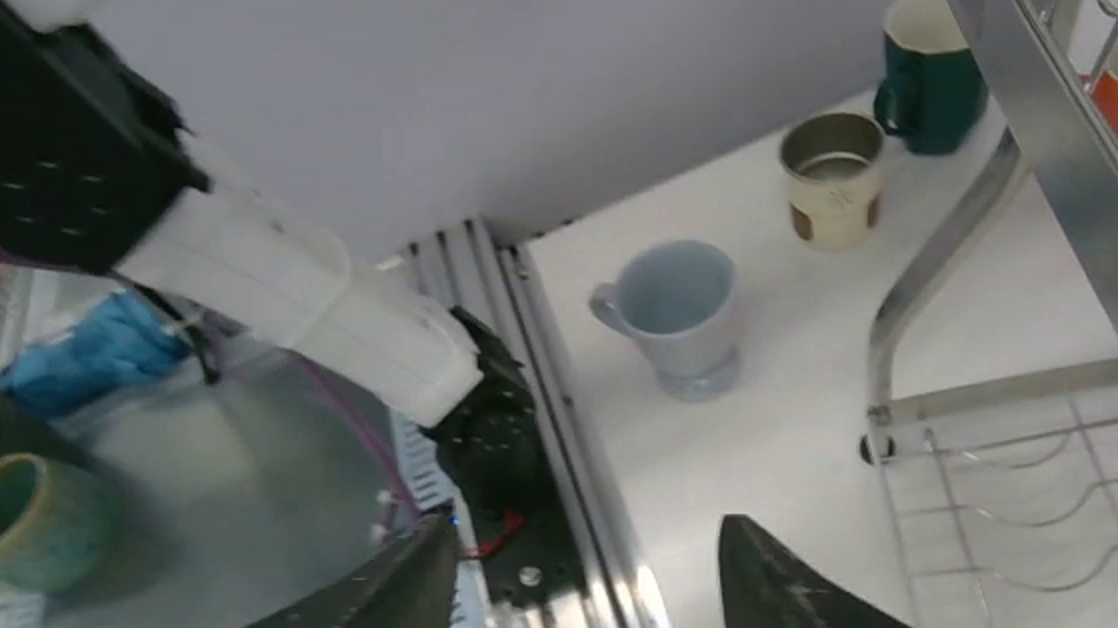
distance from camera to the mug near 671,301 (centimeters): 57.5
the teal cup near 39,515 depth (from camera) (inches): 23.8
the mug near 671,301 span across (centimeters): 11.0
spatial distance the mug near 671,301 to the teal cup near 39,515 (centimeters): 51.6
